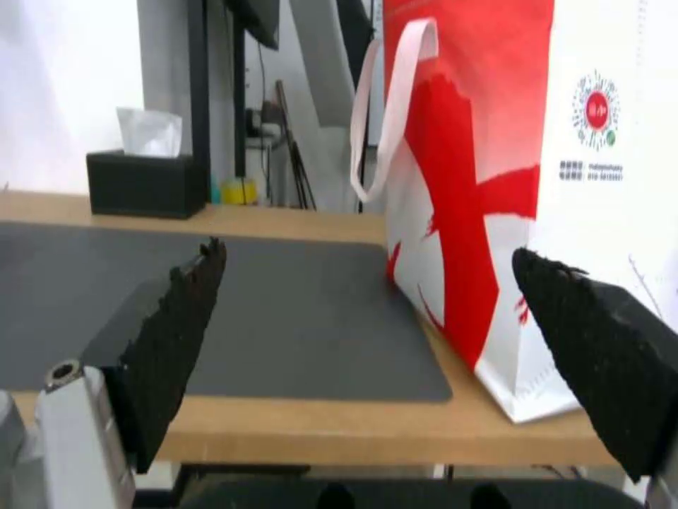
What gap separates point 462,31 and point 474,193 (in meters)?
0.10

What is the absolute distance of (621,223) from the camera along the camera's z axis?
0.884 ft

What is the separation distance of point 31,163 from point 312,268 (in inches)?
31.04

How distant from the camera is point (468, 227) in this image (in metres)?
0.29

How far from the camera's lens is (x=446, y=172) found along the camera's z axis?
0.30 metres

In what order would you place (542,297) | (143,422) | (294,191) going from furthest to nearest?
(294,191) > (542,297) > (143,422)

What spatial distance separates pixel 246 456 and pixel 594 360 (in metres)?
0.24

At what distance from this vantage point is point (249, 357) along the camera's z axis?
1.091ft

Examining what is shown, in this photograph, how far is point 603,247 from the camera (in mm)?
268

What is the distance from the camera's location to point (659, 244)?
0.28m

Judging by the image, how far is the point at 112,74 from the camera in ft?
2.58

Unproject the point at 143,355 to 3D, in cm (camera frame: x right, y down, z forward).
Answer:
(-4.3, 1.6, 7.2)

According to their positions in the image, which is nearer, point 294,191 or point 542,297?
point 542,297

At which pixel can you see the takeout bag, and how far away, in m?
[494, 176], 0.270 m

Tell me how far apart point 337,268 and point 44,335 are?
1.185ft

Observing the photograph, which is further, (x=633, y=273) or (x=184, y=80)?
(x=184, y=80)

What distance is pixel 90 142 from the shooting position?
0.81 m

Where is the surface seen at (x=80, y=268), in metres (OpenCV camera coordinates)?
(-0.370, 0.014, 0.465)
